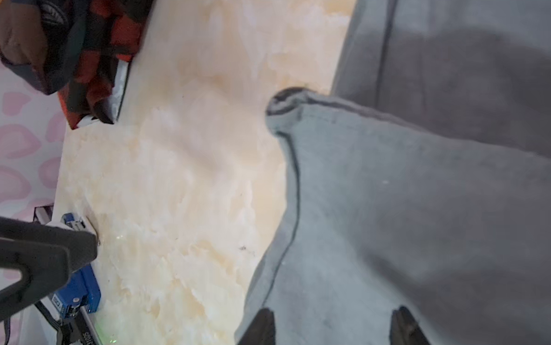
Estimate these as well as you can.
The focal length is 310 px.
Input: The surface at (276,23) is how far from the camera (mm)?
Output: 216
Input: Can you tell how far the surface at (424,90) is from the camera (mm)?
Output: 120
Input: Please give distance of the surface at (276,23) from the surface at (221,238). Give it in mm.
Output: 160
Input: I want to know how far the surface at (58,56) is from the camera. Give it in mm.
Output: 342
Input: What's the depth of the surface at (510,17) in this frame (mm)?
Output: 99
